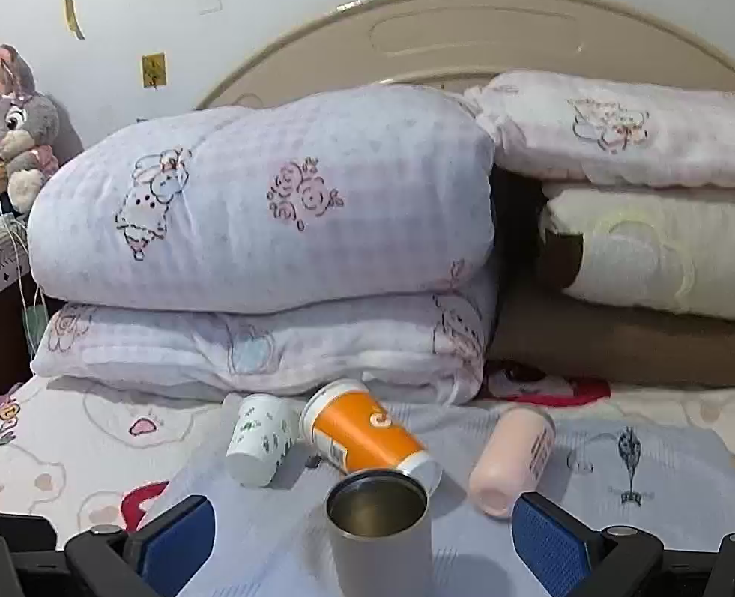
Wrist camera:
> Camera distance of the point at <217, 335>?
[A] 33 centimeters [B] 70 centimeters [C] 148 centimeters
B
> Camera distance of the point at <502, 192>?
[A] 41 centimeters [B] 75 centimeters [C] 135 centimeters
B
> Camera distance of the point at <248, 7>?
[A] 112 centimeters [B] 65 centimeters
A
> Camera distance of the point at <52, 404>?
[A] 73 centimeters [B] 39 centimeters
A
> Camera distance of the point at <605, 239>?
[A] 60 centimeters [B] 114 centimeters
A
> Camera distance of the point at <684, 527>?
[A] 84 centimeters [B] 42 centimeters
B
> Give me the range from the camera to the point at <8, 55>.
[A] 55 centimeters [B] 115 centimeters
B
